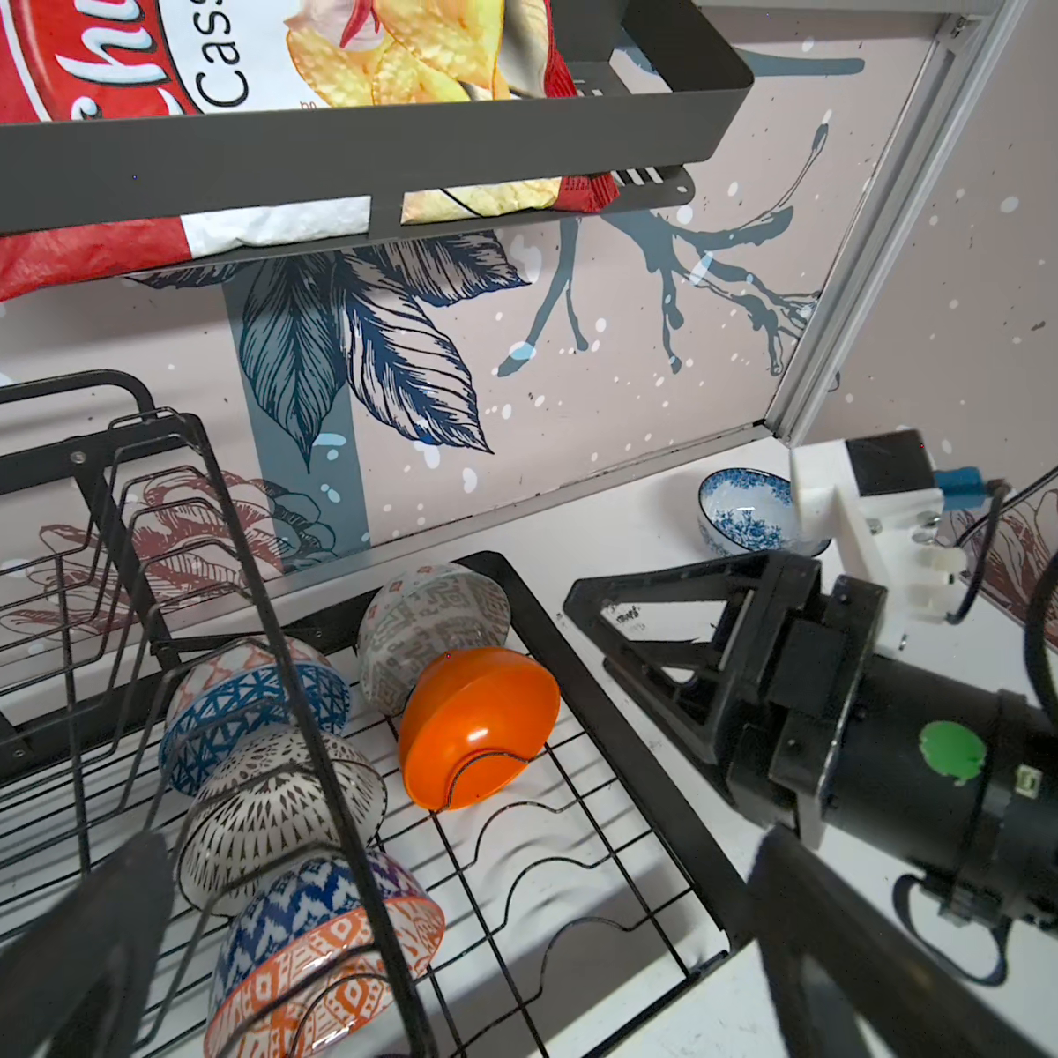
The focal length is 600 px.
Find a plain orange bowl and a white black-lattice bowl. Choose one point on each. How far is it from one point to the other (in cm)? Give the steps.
Plain orange bowl: at (485, 699), depth ≈ 38.2 cm
White black-lattice bowl: at (256, 817), depth ≈ 30.7 cm
Gap across the image ≈ 12.7 cm
Depth gap = 38.2 − 30.7 = 7.5 cm
Total distance = √(gap across the image² + depth gap²) = √(12.7² + 7.5²) = 14.7 cm
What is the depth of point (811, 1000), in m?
0.08
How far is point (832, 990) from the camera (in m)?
0.08
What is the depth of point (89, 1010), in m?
0.08
